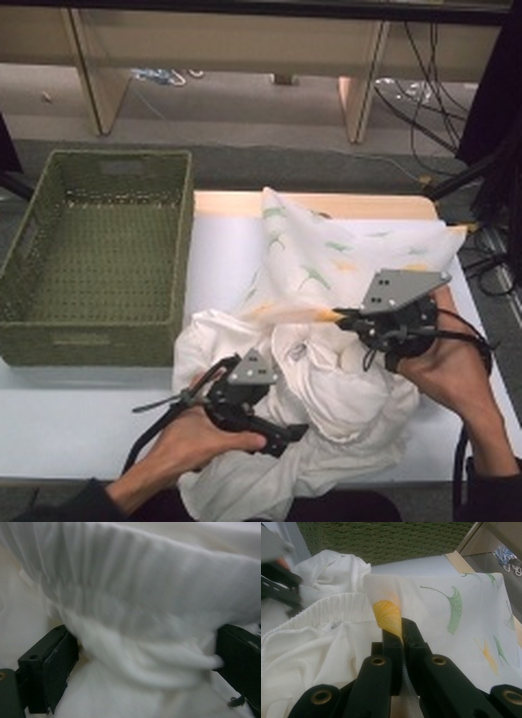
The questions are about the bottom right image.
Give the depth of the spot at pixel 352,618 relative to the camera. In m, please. Roughly 0.190 metres.
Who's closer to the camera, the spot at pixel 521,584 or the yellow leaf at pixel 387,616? The yellow leaf at pixel 387,616.
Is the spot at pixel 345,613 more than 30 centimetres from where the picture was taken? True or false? False.
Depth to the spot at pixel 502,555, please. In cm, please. Roughly 190.6 centimetres.
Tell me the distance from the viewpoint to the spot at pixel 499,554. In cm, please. Roughly 192.4 centimetres.
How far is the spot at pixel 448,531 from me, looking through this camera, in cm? Roughly 40.5 centimetres.
